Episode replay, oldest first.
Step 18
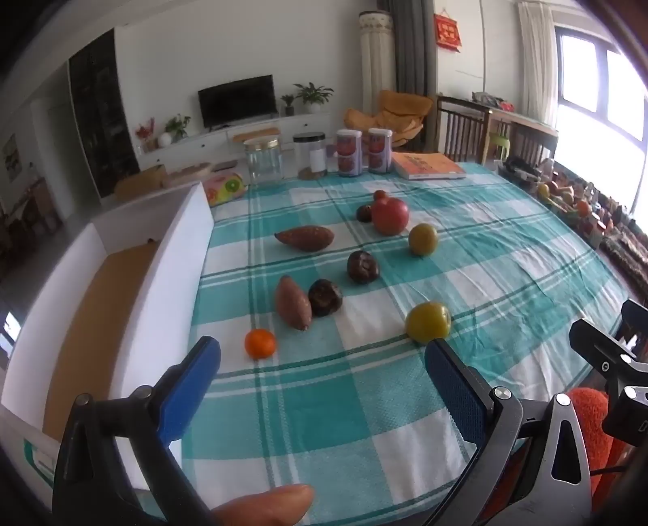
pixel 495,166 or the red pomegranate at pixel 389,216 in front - The red pomegranate at pixel 389,216
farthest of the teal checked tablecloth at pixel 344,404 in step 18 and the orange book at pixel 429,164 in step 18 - The orange book
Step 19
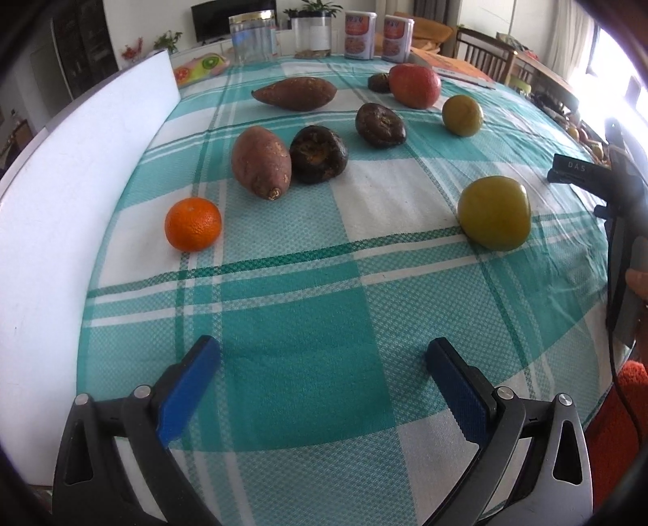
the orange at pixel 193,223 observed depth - 12.4 cm
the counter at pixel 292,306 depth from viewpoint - 12.2 cm
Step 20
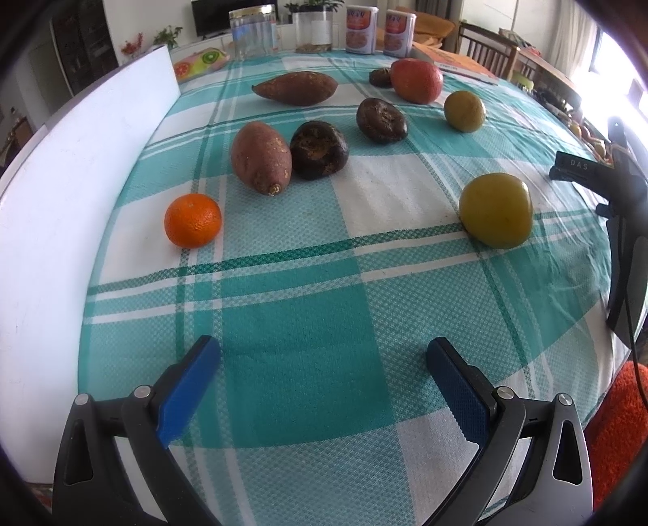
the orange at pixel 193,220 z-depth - 12.3 cm
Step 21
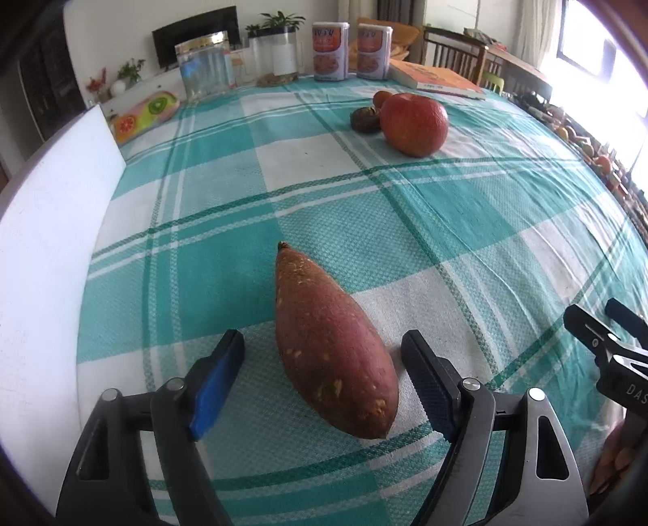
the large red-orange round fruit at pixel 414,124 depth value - 17.5 cm
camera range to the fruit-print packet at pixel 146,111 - 26.7 cm
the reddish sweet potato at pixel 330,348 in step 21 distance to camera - 8.3 cm
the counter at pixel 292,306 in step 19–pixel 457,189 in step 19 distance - 15.2 cm
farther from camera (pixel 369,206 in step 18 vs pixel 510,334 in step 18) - Pixel 369,206 in step 18
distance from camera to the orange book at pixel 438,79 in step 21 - 35.0 cm
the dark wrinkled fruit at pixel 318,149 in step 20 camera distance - 15.2 cm
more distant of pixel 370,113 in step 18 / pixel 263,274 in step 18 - Pixel 370,113 in step 18
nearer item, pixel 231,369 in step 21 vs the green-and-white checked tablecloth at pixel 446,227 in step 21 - Pixel 231,369 in step 21
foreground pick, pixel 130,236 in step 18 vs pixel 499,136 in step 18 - Pixel 130,236 in step 18
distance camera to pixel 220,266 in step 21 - 14.4 cm
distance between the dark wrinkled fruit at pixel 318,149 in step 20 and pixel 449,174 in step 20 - 10.5 cm
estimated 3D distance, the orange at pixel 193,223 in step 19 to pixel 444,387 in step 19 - 14.7 cm
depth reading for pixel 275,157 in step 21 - 20.6 cm
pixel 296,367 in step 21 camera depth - 8.6 cm
